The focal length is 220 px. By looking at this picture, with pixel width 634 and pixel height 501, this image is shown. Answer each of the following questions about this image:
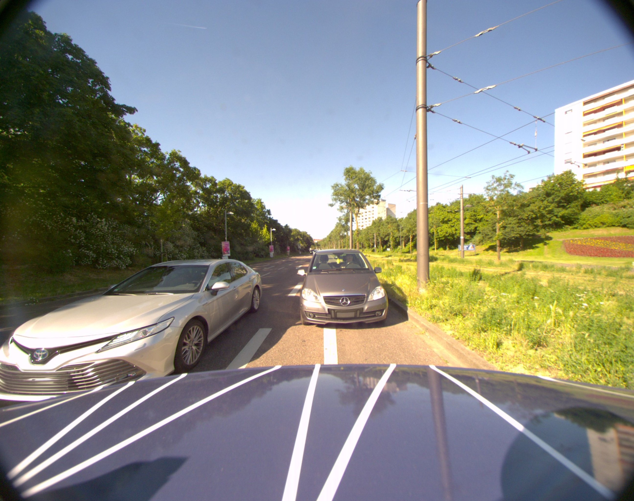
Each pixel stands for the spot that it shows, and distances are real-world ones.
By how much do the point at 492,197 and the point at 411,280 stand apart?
1681 cm

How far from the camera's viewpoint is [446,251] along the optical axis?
167ft

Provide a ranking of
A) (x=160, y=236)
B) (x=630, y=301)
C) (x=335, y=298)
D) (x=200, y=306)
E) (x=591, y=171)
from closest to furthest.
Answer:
(x=200, y=306) → (x=335, y=298) → (x=630, y=301) → (x=160, y=236) → (x=591, y=171)

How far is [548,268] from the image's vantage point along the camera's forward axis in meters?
13.2

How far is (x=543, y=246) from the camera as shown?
3365 centimetres

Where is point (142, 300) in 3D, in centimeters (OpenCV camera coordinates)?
(-281, 77, 357)

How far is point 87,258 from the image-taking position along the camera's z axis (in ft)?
45.0

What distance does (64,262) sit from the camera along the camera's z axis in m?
11.7

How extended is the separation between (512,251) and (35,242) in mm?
51521

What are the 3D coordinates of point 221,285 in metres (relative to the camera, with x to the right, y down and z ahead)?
(-1.97, 0.67, 4.52)

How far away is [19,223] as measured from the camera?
11.5 metres

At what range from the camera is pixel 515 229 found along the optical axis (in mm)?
31992

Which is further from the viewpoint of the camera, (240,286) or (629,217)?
(629,217)

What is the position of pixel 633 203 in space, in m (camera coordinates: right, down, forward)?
(45.52, -7.15, 32.18)

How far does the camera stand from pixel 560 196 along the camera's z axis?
1360 inches

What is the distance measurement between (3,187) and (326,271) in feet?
52.1

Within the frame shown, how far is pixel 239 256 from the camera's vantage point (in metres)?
32.9

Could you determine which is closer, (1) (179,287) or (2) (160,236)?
(1) (179,287)

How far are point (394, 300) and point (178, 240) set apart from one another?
23867mm

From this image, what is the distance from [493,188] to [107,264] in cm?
3121

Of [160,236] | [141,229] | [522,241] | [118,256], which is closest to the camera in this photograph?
[118,256]

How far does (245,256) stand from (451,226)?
4200cm

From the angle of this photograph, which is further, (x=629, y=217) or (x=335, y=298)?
(x=629, y=217)
